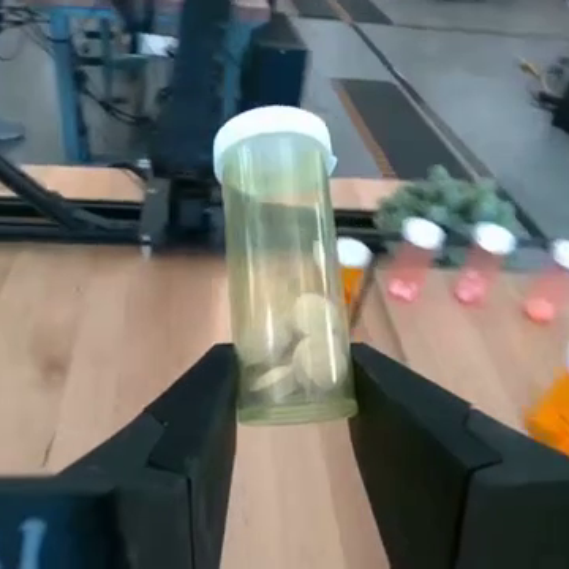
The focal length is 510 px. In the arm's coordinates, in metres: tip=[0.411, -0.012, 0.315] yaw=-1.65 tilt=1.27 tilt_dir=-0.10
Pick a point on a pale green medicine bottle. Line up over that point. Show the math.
Pale green medicine bottle: pixel (286, 271)
Going straight down, the gripper lands at: (298, 367)
Error right in the picture ≈ -0.004 m
Error up in the picture ≈ 0.006 m
Picture right, in the arm's axes = (cos(yaw), sin(yaw)) = (cos(-1.65), sin(-1.65)) = (-0.079, -0.997)
Picture up, in the arm's axes = (-sin(yaw), cos(yaw)) = (0.997, -0.079)
Move = error right × picture right + error up × picture up = -0.004 × (-0.079, -0.997) + 0.006 × (0.997, -0.079) = (0.006, 0.004) m
New position = tip + move = (0.411, -0.012) + (0.006, 0.004) = (0.417, -0.008) m
Distance to move = √(0.006² + 0.004²) = 0.007 m
Lined up already (within 0.02 m)? 0.007 < 0.02, so yes
